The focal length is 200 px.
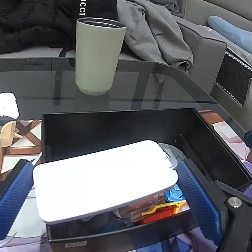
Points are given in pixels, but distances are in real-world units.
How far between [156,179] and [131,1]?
87.6 cm

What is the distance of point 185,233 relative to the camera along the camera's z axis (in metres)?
0.178

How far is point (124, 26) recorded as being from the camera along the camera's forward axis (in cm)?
31.6

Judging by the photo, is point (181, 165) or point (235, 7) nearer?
point (181, 165)

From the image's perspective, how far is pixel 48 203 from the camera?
0.098m

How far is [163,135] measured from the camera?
24.2 centimetres

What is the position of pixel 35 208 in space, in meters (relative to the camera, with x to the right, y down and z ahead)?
(-0.086, 0.084, 0.168)

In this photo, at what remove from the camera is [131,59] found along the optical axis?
2.531ft

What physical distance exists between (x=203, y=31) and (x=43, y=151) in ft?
3.251

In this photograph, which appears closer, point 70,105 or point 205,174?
point 205,174

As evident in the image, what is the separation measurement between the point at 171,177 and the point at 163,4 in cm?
132.8

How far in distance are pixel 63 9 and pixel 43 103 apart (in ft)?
1.978

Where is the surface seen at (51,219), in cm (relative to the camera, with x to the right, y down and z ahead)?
(-3.9, 5.2, 9.4)

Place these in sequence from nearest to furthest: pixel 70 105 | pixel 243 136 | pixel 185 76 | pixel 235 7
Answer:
pixel 70 105 < pixel 243 136 < pixel 185 76 < pixel 235 7

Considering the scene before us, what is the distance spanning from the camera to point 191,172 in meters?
0.104

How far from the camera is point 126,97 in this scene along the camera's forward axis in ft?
1.214

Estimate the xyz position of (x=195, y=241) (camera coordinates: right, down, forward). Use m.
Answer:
(0.074, 0.121, 0.172)

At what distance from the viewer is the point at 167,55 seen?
0.812 m

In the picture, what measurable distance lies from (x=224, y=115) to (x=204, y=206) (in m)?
0.362

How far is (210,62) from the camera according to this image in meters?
0.858

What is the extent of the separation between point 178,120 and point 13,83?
0.311m

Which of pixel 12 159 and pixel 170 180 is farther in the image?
pixel 12 159

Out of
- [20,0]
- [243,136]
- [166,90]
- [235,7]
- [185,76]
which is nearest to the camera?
[243,136]
